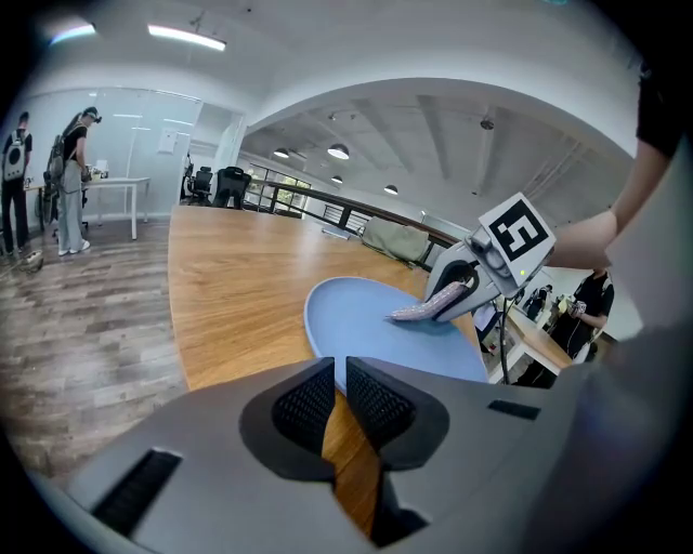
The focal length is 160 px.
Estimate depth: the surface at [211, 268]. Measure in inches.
8.6 in

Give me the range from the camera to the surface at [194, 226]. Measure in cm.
33.5 cm

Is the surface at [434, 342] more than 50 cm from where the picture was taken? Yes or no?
No

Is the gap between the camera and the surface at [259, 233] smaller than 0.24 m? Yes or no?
No

